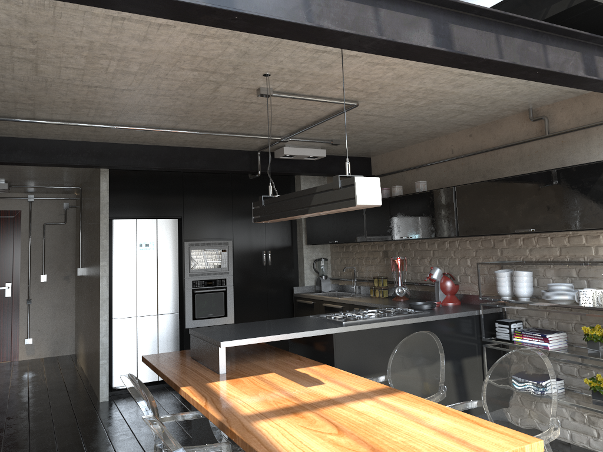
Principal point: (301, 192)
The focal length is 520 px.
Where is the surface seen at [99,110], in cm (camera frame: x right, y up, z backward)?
(-140, 57, -362)

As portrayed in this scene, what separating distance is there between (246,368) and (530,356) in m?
1.66

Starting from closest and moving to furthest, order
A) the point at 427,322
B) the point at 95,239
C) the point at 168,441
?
the point at 168,441 → the point at 427,322 → the point at 95,239

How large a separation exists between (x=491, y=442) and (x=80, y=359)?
6536 millimetres

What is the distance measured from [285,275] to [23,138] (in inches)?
134

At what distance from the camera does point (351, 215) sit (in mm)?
5621

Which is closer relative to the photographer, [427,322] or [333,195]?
[333,195]

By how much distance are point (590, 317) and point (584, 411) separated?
672 mm

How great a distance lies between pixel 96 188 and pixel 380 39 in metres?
4.62

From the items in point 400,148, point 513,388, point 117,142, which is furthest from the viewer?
point 400,148

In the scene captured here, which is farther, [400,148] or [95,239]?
[95,239]

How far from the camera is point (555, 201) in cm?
345

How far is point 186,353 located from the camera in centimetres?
384

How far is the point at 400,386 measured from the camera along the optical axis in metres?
3.08

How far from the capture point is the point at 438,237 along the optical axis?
14.6ft

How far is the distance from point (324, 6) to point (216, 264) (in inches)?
181

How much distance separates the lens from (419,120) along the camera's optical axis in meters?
4.27

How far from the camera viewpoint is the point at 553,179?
346cm

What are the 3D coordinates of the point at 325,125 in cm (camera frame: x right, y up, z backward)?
(20, 55, -433)

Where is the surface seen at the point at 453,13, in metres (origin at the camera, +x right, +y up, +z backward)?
(0.67, 0.79, -2.30)

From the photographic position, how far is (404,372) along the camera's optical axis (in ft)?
10.1

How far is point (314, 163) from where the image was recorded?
18.4 ft
